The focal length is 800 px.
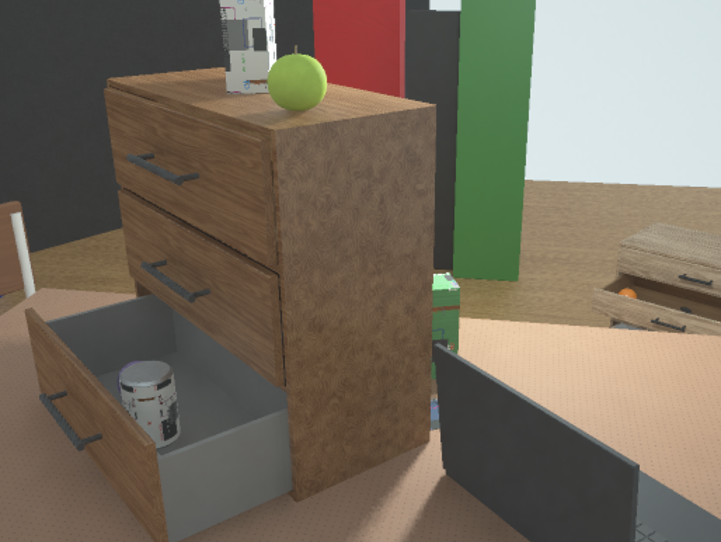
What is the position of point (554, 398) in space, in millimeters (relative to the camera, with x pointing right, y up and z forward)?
(314, -205, 1282)

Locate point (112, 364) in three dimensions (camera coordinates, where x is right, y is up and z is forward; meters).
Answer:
(-0.420, -0.159, 1.365)

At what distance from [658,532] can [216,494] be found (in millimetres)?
542

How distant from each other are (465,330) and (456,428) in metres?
0.501

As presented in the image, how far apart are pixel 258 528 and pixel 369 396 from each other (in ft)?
0.722

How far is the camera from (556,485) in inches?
34.77

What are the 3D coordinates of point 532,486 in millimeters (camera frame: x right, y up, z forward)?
(200, -251, 924)

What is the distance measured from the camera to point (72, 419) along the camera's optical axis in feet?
3.840

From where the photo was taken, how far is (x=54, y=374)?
1197mm

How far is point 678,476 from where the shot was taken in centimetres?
108.2

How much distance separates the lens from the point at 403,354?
3.570 feet

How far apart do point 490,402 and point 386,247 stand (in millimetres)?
232

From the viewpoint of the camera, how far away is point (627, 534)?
0.803 m

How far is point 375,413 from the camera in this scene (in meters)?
1.088

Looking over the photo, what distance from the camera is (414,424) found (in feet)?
3.752

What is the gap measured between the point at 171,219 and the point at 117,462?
1.124ft

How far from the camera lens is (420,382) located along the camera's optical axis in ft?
3.690

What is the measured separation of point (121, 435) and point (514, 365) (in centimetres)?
69.5
